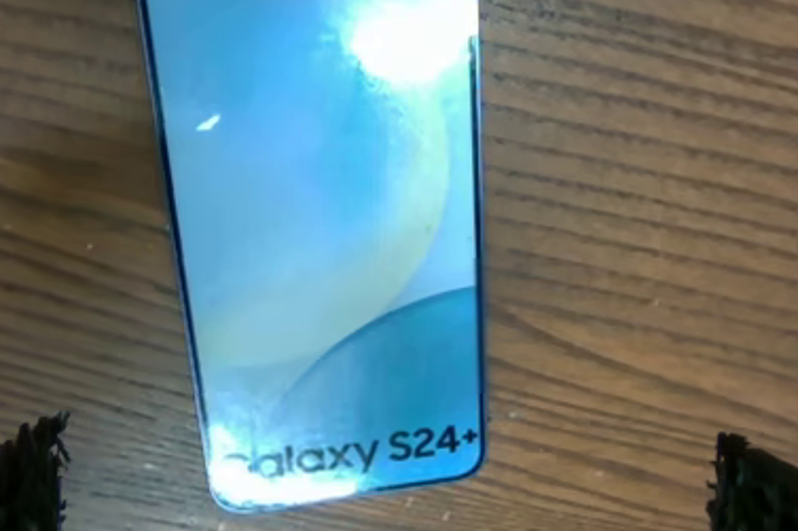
how much to nudge the hand left or right for the phone seen at x=318, y=170
Answer:
0.017 m left
How far must the end effector move forward until its tips are level with the phone seen at x=318, y=170?
Answer:
0.082 m
